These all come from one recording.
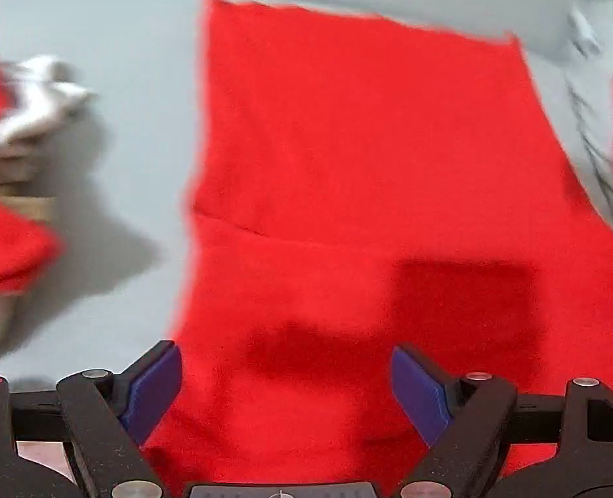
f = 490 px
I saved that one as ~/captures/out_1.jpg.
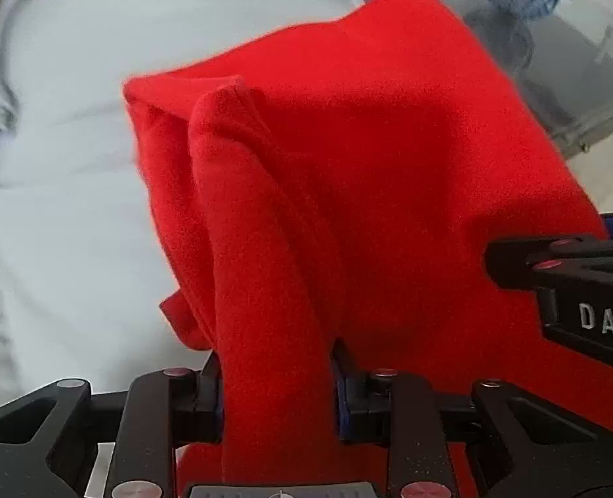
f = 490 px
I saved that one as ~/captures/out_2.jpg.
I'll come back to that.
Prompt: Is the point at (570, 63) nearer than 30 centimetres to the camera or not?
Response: Nope.

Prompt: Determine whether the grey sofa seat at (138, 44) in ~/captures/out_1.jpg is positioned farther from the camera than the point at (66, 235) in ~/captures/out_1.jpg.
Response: Yep.

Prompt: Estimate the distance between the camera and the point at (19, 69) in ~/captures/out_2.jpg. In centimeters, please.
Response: 28.2 centimetres.

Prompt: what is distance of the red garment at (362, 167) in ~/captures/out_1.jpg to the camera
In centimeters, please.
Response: 39.3 centimetres.

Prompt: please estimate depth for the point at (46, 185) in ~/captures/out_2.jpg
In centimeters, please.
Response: 24.5 centimetres.

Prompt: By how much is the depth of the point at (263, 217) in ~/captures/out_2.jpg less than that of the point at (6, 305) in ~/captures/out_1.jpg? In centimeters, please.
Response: 9.7 centimetres.

